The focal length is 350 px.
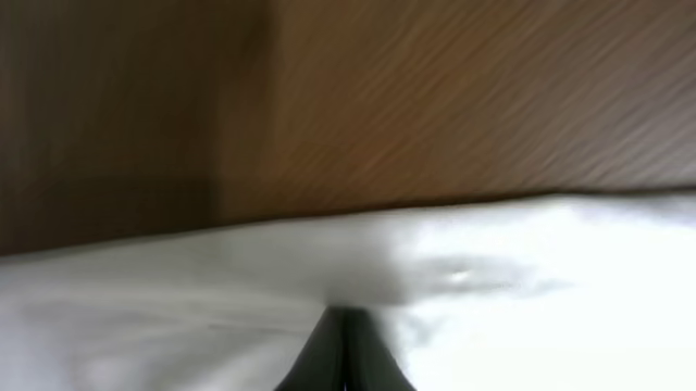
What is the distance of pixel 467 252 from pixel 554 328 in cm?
2.9

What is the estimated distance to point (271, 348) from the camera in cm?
10.7

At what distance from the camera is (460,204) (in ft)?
0.285

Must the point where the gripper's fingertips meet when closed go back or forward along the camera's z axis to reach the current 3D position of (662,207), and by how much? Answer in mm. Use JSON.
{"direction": "back", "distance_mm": 17}

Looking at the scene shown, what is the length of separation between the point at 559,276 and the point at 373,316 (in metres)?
0.047

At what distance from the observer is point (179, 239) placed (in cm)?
10.5

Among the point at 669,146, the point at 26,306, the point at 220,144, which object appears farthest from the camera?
the point at 26,306

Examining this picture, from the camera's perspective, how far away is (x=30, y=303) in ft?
0.403

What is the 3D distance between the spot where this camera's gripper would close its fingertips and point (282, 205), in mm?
36

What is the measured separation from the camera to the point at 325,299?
99mm

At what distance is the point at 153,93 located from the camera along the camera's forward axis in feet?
0.320

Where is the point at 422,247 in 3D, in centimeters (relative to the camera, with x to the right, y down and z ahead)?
(2.0, 1.3, 9.0)

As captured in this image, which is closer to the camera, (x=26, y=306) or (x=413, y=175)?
(x=413, y=175)

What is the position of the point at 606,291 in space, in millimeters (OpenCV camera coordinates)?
(62, 23, 83)

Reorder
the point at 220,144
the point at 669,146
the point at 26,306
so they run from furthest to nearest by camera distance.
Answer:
the point at 26,306
the point at 220,144
the point at 669,146

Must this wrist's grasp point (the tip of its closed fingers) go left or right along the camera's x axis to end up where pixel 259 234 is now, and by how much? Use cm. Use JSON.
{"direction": "left", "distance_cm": 2.4}

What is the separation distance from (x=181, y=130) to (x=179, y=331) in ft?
0.215

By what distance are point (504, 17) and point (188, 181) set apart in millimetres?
90

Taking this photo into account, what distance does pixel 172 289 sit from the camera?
0.110 m

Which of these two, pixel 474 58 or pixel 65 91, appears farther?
pixel 65 91

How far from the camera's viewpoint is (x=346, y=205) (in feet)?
0.303

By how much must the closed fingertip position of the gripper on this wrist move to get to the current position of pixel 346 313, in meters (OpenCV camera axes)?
(0.001, -0.005, -0.007)

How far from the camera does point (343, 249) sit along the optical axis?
0.095m

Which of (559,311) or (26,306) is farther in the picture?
(26,306)

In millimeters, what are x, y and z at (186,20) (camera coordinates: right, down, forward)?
(-41, -46, 92)

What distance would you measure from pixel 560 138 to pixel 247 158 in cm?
7.7
